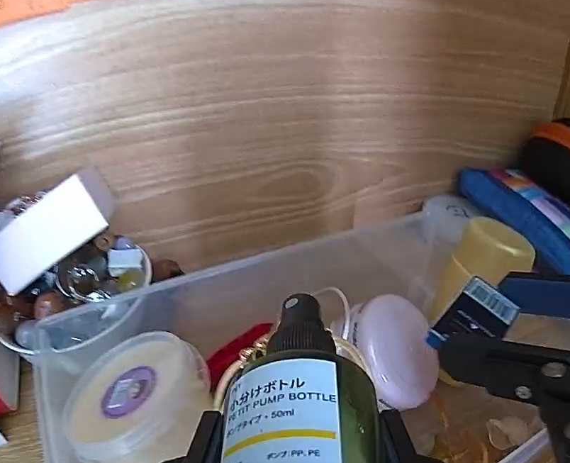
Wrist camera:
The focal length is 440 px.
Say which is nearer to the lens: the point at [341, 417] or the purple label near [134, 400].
point at [341, 417]
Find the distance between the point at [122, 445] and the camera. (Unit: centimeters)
13.6
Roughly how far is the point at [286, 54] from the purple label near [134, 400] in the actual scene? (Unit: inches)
9.3
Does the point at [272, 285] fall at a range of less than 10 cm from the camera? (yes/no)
No
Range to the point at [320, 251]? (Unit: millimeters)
245
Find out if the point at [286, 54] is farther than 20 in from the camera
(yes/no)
No
